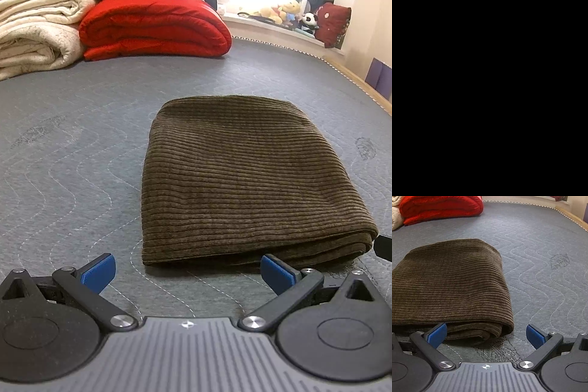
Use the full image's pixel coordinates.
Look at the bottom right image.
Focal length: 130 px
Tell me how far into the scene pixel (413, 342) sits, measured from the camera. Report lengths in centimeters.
Approximately 7.7 centimeters
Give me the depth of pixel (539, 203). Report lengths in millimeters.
Approximately 1184 millimeters
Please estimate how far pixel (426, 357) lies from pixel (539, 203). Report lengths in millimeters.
Approximately 1626 millimeters
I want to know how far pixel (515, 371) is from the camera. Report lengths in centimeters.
Approximately 5.4 centimeters
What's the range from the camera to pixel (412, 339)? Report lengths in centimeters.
Approximately 8.0 centimeters
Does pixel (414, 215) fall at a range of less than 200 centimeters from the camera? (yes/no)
Yes
